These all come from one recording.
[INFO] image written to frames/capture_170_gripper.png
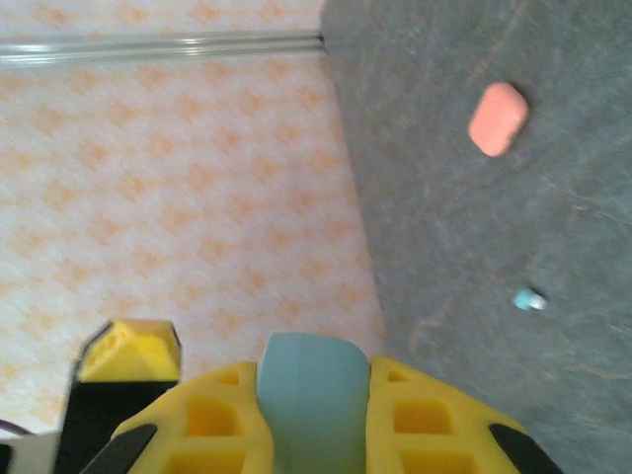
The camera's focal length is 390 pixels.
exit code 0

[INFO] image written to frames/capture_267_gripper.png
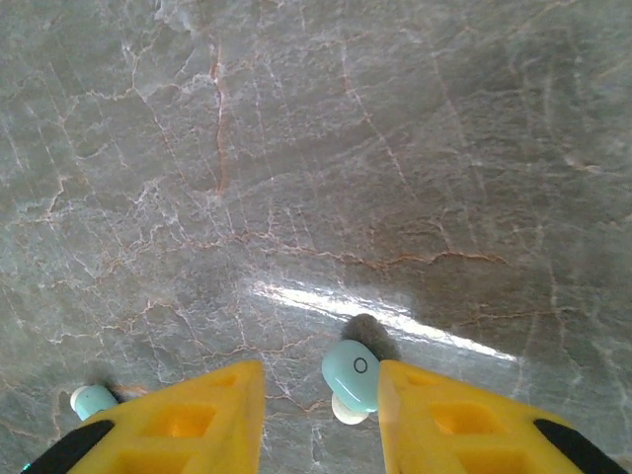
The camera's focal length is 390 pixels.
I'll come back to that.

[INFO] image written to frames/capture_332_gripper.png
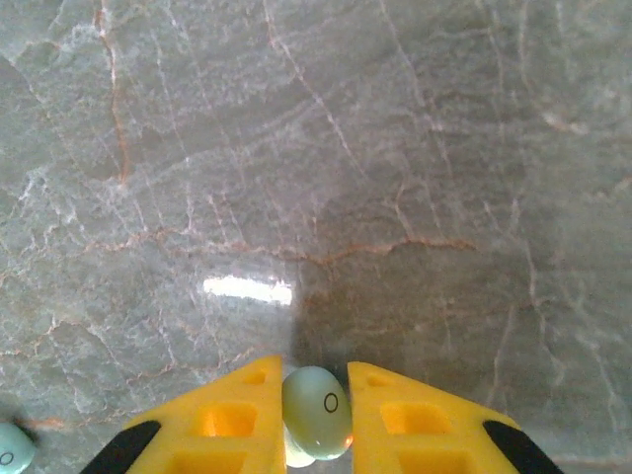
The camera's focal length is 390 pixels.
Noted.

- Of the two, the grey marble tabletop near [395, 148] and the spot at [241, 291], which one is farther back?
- the spot at [241, 291]
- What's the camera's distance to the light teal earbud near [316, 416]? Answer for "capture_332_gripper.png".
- 8 cm
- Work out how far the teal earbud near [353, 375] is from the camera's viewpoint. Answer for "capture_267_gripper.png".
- 11 cm
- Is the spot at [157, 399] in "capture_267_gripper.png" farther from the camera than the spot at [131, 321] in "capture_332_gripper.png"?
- no
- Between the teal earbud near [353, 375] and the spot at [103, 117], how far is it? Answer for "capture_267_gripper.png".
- 12 cm
